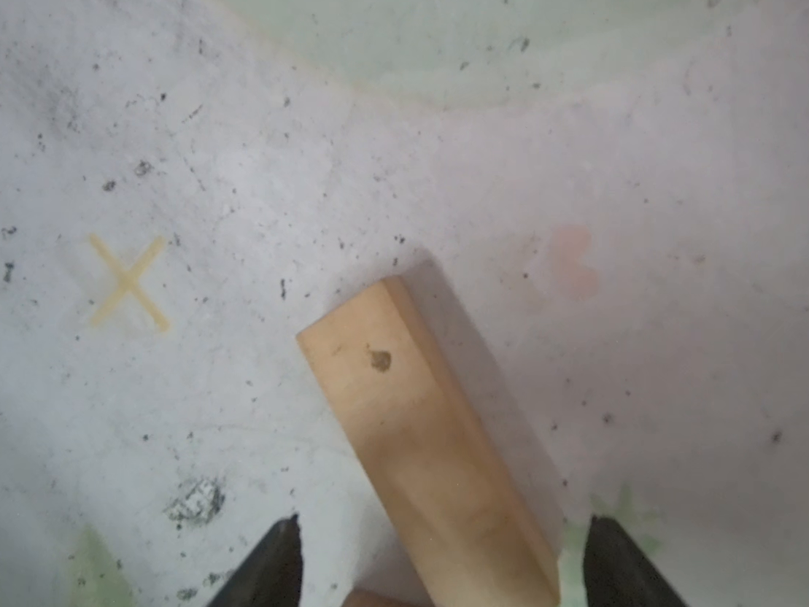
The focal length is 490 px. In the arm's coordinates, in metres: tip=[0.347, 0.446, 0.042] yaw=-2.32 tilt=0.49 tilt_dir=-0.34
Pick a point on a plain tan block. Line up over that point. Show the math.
Plain tan block: pixel (459, 516)
Where the gripper would land: (450, 516)
Gap right in the picture ≈ 0.003 m
Gap up in the picture ≈ 0.000 m
Picture right, in the arm's axes = (cos(yaw), sin(yaw)) = (cos(-2.32), sin(-2.32)) = (-0.681, -0.732)
Picture up, in the arm's axes = (-sin(yaw), cos(yaw)) = (0.732, -0.681)
Move = gap right × picture right + gap up × picture up = 0.003 × (-0.681, -0.732) + 0.000 × (0.732, -0.681) = (-0.002, -0.002) m
New position = tip + move = (0.347, 0.446) + (-0.002, -0.002) = (0.345, 0.444) m
Distance to move = √((-0.002)² + (-0.002)²) = 0.003 m
Already lined up (within 0.02 m)? 0.003 < 0.02, so yes
